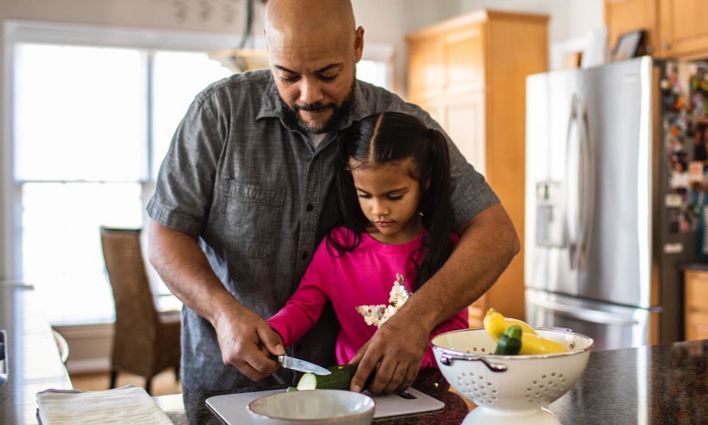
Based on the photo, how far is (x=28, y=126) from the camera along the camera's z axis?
15.5 ft

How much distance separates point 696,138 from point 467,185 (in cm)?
229

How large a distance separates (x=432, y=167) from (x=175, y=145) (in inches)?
21.4

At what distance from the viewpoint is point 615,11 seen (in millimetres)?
3893

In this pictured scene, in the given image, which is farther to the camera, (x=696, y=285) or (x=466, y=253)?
(x=696, y=285)

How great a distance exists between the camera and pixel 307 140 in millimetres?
1587

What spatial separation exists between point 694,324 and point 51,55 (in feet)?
13.4

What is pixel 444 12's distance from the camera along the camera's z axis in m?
5.73

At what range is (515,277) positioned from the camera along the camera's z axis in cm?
468

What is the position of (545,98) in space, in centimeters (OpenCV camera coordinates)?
(103, -61, 392)

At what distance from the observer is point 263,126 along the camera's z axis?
160 cm

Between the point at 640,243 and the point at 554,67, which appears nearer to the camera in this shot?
the point at 640,243

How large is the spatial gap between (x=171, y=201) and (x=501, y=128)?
3.41 meters

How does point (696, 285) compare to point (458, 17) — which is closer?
point (696, 285)

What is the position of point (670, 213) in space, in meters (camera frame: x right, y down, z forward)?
(1.42, 0.01, 3.30)

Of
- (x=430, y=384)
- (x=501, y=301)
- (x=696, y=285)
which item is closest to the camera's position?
(x=430, y=384)

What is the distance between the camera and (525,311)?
4695 millimetres

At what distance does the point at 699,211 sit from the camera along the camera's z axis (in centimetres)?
340

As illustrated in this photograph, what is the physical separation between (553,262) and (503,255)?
2501 mm

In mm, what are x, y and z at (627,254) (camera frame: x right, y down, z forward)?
(1258, 192, 3375)

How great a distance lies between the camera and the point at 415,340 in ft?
3.78

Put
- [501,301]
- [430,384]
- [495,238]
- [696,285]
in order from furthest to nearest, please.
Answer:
[501,301] → [696,285] → [495,238] → [430,384]

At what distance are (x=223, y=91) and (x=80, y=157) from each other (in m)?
3.61
